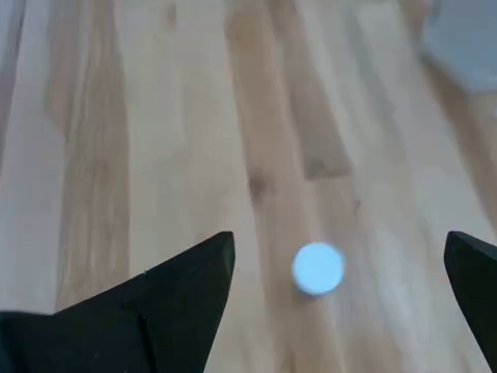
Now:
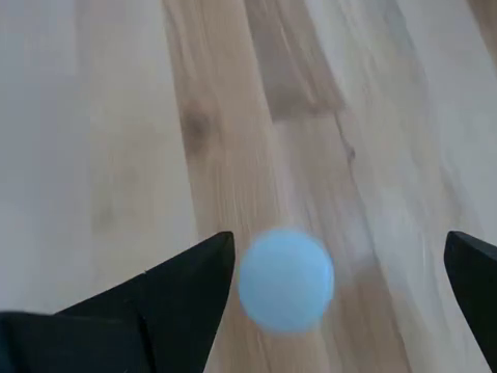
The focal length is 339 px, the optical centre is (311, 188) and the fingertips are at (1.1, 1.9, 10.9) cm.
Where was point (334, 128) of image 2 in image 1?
[346, 186]
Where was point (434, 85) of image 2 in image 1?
[412, 157]
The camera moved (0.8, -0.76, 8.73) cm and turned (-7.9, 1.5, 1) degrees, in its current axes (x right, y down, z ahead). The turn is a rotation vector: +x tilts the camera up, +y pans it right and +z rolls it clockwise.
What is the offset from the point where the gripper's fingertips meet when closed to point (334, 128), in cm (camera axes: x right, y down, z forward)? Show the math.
In image 1: (346, 186)
Lens distortion: small
Corrected for the turn = (346, 186) rotated by (7.9, -1.5, -1) degrees = (337, 138)
Parallax in y = 138 - 128 = 10 px
Pixels from centre = 138 - 188 = -50 px
Depth = (focal length × move down - pixels from centre × move ahead) / parallax = (339 × (-0.76) - (-50) × 8.73) / 10 = (-257.64 - (-436.5)) / 10 = 178.86 / 10 = 17.9 cm
Right of the camera = (x - centre x) × depth / focal length = (334 - 311) × 17.9 / 339 = 1.2 cm
Down from the camera = (y - centre y) × depth / focal length = (128 - 188) × 17.9 / 339 = -3.2 cm
From the fingertips = (right, down, depth) - fingertips = (1.2, -3.2, 17.9) - (1.1, 1.9, 10.9) = (0.1, -5.1, 7.0) cm
Between the fingers? no
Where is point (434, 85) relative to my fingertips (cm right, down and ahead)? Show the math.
In image 1: (412, 157)
Lens distortion: small
Corrected for the turn = (412, 157) rotated by (7.9, -1.5, -1) degrees = (404, 108)
Parallax in x = 404 - 434 = -30 px
Pixels from centre = 404 - 311 = 93 px
Depth = (focal length × move right - pixels from centre × move ahead) / parallax = (339 × 0.8 - 93 × 8.73) / (-30) = (271.2 - 811.89) / (-30) = -540.69 / (-30) = 18.0 cm
Right of the camera = (x - centre x) × depth / focal length = (434 - 311) × 18.0 / 339 = 6.5 cm
Down from the camera = (y - centre y) × depth / focal length = (85 - 188) × 18.0 / 339 = -5.5 cm
From the fingertips = (right, down, depth) - fingertips = (6.5, -5.5, 18.0) - (1.1, 1.9, 10.9) = (5.4, -7.4, 7.1) cm
Between the fingers? no
